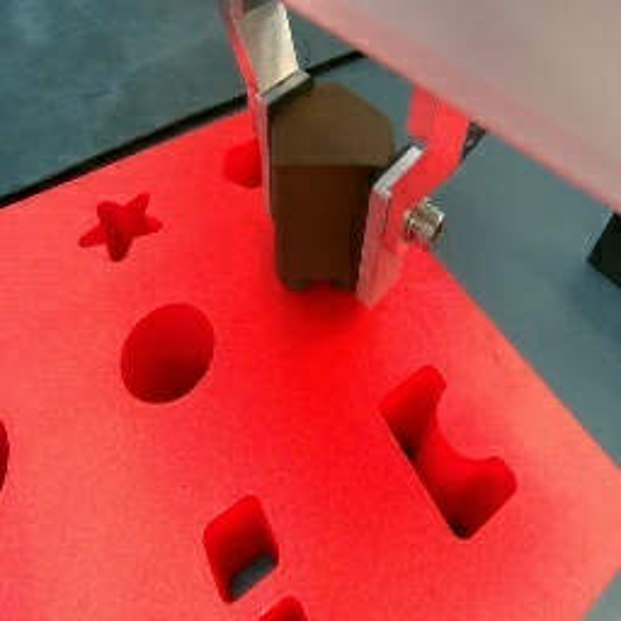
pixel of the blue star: Not in view
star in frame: Yes
